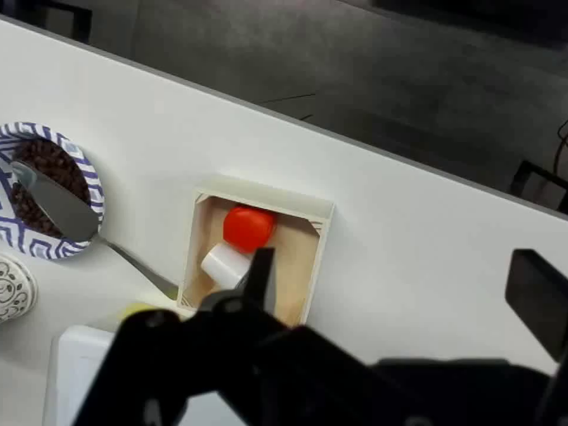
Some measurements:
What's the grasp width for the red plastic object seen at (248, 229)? 4.9 cm
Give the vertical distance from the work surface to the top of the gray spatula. 4.3 cm
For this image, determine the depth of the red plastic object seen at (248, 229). 43.1 cm
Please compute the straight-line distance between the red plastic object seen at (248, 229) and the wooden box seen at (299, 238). 6.7 cm
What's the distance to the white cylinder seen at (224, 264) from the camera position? 45.3 cm
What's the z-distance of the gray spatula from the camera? 47.2 cm
